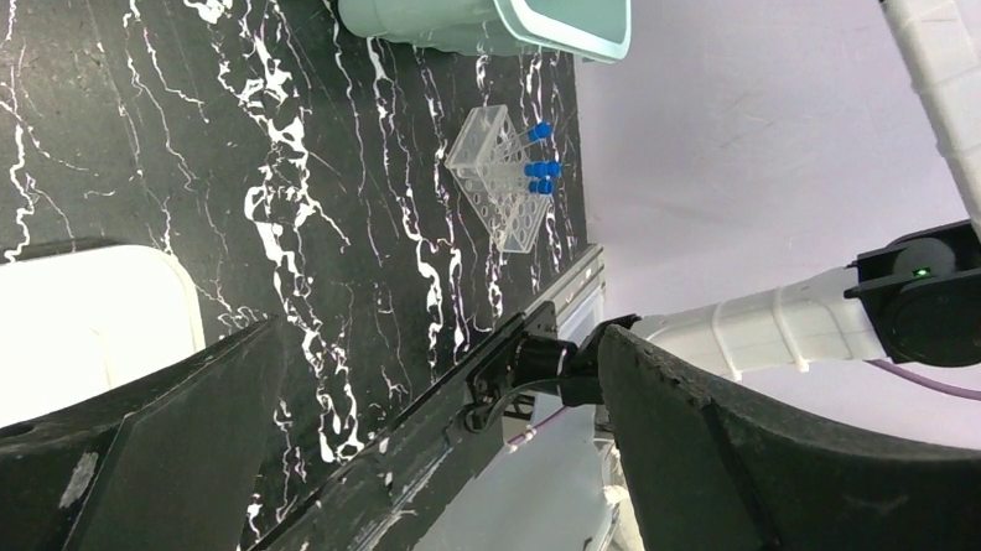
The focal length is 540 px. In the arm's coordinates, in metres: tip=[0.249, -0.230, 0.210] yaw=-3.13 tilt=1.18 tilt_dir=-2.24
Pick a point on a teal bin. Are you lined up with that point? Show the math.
Teal bin: pixel (504, 8)
Spot straight below the gripper: (112, 282)
Gap right in the picture ≈ 0.132 m
Gap up in the picture ≈ 0.138 m
Picture right, in the arm's axes = (cos(yaw), sin(yaw)) = (cos(-3.13), sin(-3.13)) = (-1.000, -0.012)
Picture up, in the arm's axes = (-sin(yaw), cos(yaw)) = (0.012, -1.000)
Move = gap right × picture right + gap up × picture up = 0.132 × (-1.000, -0.012) + 0.138 × (0.012, -1.000) = (-0.130, -0.140) m
Goal = tip + move = (0.249, -0.230) + (-0.130, -0.140) = (0.119, -0.370) m
Length of the move = √((-0.130)² + (-0.140)²) = 0.191 m
Lined up (within 0.02 m)? 0.191 ≥ 0.02, so no
